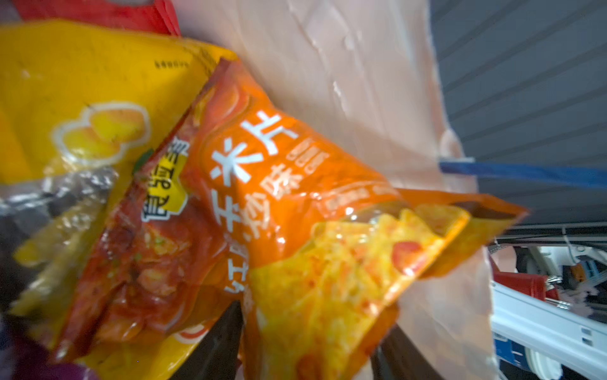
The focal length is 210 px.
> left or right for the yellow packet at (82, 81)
left
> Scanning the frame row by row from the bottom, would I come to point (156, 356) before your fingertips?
yes
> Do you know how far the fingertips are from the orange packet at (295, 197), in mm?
about 54 millimeters
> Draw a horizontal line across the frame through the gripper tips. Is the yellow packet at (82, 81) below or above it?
above
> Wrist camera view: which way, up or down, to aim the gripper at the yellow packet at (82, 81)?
up
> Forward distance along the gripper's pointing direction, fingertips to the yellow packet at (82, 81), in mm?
about 35 millimeters
